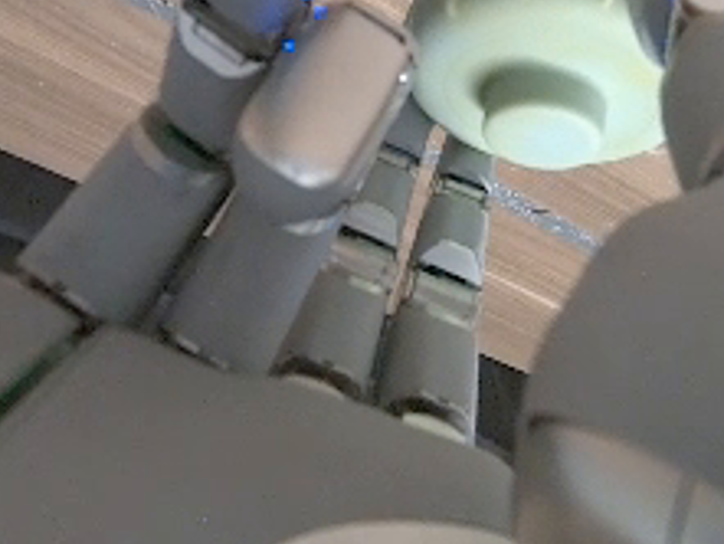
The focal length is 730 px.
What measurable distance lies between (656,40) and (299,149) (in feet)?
0.185

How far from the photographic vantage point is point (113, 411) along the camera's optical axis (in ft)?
0.224

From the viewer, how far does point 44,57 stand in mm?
366

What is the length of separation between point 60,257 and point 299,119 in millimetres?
32

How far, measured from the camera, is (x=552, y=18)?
0.120m

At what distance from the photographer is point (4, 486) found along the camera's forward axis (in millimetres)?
61

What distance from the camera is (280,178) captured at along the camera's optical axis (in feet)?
0.289

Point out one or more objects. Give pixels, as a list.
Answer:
- pale green ring [542, 54]

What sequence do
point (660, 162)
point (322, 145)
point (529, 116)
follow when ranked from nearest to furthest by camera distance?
point (322, 145) < point (529, 116) < point (660, 162)

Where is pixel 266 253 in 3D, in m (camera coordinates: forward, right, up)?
(0.094, -0.012, 0.002)

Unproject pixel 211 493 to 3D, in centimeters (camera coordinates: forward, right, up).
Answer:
(6.4, -1.3, -1.7)

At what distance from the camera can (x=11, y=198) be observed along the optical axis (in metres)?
0.500

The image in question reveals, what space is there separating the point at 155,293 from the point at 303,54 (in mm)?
34

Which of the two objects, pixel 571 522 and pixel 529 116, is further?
pixel 529 116

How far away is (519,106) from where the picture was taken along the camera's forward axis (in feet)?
0.419

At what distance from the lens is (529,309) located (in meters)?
0.551

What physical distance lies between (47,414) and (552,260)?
41.9 centimetres

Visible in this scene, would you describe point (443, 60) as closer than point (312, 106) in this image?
No
